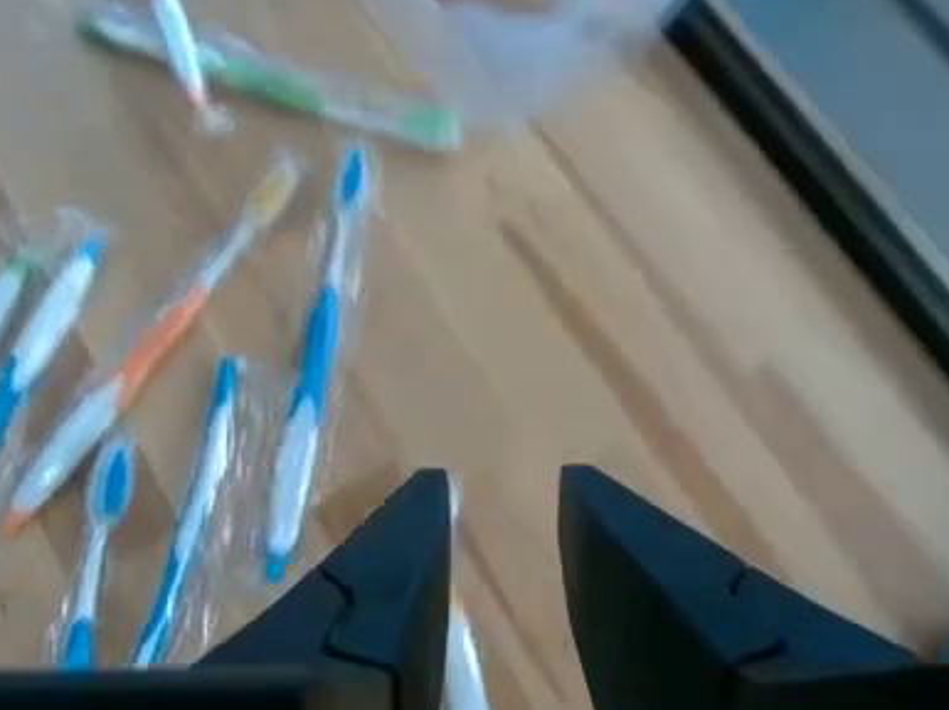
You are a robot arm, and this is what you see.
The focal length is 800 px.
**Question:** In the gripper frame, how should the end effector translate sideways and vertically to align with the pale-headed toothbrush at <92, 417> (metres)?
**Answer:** 0.141 metres left, then 0.071 metres down

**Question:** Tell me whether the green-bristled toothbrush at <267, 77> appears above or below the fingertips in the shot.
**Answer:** above

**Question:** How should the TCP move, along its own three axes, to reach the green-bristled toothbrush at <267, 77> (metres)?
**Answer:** 0.090 metres left, then 0.047 metres up, then 0.289 metres forward

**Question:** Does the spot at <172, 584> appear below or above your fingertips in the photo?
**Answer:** below

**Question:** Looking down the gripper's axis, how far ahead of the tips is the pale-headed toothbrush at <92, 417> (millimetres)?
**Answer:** 176 millimetres

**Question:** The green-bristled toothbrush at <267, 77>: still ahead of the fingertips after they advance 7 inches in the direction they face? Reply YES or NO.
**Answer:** YES

